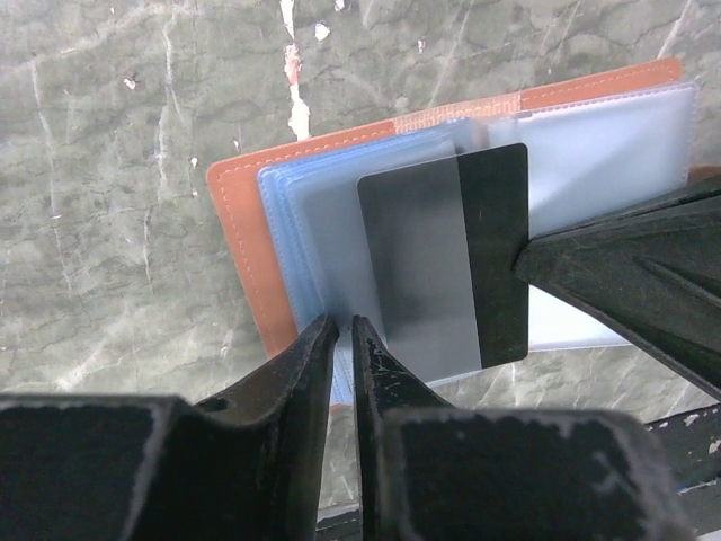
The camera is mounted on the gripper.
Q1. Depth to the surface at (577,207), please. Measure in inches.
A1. 5.9 in.

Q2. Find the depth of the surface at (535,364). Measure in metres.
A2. 0.202 m.

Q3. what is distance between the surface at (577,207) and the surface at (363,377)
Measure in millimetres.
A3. 102 mm.

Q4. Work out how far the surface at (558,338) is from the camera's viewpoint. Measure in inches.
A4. 7.0 in.

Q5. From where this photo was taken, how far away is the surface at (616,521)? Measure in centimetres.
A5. 2.8 cm.

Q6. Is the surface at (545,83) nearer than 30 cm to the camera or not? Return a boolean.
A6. True

